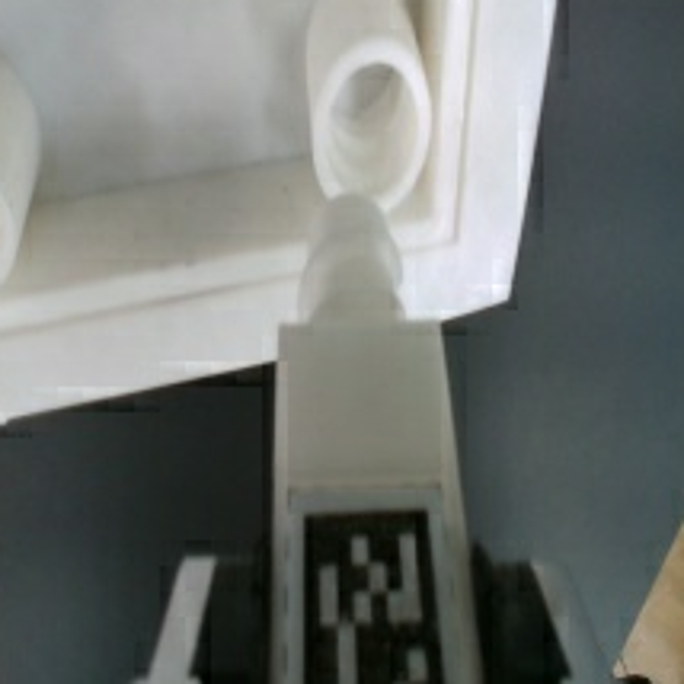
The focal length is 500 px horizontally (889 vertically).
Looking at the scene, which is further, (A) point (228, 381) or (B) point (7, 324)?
(A) point (228, 381)

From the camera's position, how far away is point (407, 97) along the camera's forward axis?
0.484 feet

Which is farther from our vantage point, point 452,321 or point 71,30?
point 452,321

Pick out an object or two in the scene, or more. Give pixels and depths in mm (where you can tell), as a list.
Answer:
- panel [174, 282]: 158 mm
- held leg [372, 426]

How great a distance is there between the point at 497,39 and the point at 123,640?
0.277m

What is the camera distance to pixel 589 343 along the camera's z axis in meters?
0.236

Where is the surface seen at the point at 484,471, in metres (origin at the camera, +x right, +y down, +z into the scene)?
(0.076, 0.039, 0.270)

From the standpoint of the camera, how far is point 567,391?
0.817ft

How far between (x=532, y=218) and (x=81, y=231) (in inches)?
6.46

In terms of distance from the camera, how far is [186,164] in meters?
0.170

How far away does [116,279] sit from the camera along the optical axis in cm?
15.7

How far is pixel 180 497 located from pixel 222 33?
0.462ft

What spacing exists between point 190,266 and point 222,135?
0.028 metres

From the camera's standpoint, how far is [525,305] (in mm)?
221

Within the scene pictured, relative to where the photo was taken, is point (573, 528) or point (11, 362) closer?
point (11, 362)

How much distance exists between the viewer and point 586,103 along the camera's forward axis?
0.593 feet

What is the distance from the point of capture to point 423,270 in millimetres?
166

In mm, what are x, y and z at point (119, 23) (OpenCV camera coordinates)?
(-65, -52, 148)
